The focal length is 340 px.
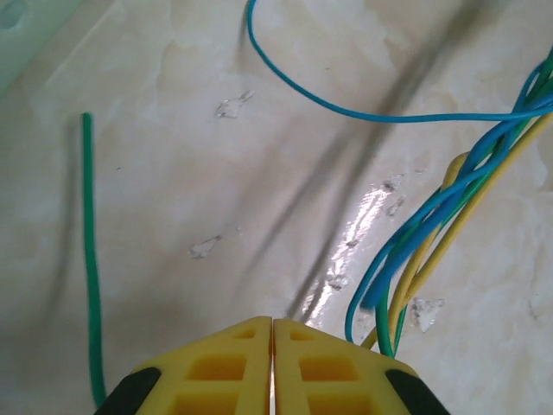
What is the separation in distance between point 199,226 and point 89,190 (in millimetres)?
37

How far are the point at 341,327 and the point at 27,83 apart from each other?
13.8 cm

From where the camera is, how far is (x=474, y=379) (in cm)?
14.8

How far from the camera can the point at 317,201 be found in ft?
0.432

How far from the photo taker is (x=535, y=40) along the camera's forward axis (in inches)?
6.52

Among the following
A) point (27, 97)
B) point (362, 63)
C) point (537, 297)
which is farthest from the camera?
point (537, 297)

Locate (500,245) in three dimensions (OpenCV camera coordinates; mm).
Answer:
(106, 16, 155)

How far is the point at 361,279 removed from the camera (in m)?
0.135

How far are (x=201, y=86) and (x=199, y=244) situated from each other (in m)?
0.056

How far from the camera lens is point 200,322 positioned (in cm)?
11.8

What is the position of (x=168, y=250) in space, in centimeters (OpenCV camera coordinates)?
(-3.5, 1.4, 11.7)

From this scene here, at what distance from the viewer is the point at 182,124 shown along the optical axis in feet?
0.392

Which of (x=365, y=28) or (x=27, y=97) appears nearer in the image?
(x=27, y=97)

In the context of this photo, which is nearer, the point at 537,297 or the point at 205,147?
the point at 205,147

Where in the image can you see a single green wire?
(87, 258)

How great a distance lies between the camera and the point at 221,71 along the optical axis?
0.406 feet

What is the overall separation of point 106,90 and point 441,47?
0.140m

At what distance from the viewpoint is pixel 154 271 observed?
11.5cm
